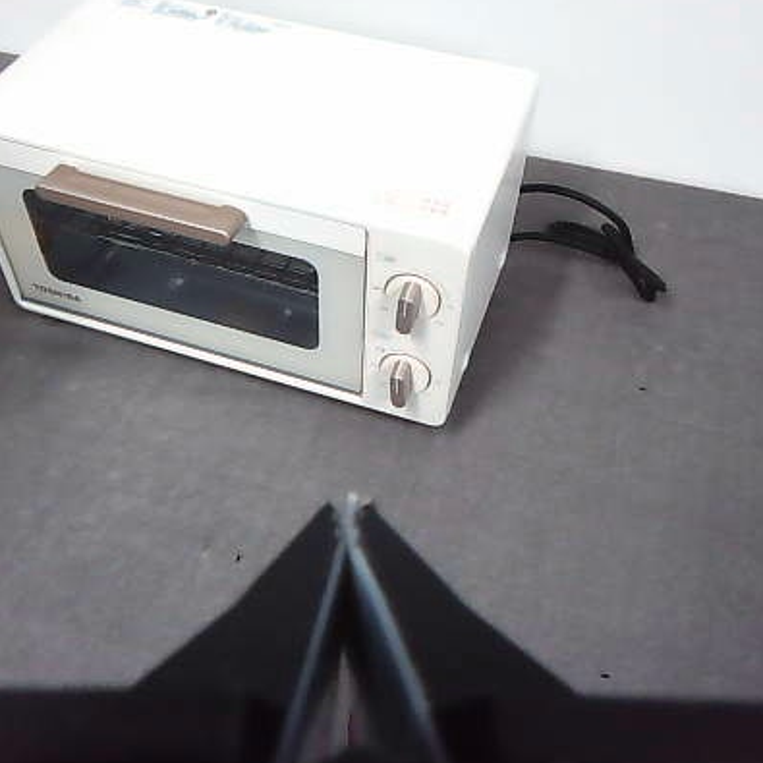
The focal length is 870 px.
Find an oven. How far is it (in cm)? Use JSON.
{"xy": [240, 186], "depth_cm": 54.0}
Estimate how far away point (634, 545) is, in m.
0.618
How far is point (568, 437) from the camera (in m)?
0.679
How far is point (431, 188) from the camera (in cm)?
54.5
